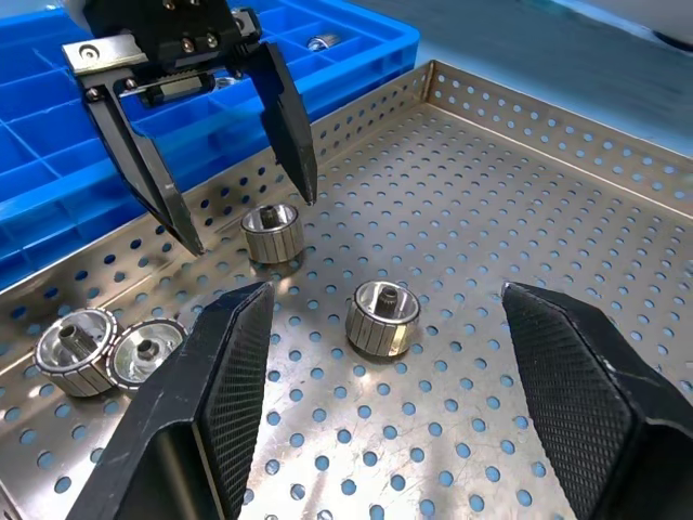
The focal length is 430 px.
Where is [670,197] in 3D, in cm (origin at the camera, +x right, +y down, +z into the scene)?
(24.8, -4.5, 30.9)

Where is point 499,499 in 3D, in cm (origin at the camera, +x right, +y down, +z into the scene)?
(6.9, 10.1, 17.7)

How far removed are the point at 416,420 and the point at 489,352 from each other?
0.057m

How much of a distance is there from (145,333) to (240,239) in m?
0.091

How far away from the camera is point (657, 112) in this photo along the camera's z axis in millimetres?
400

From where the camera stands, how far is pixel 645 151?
312mm

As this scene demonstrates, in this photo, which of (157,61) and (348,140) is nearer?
(157,61)

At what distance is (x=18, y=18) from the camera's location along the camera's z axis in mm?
321

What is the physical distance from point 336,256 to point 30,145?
208 millimetres

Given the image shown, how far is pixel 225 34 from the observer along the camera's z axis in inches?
7.37

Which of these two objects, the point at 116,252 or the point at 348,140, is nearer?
the point at 116,252

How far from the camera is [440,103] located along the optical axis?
383mm

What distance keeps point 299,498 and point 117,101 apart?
7.05 inches

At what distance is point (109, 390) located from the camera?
0.202 m

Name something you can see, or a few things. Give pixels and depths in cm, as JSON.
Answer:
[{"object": "metal rollers", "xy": [381, 316], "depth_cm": 20.8}]

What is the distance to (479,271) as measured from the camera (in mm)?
263

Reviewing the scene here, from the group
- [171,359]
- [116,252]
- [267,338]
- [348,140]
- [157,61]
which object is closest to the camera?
[171,359]

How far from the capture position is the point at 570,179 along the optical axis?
32.8cm
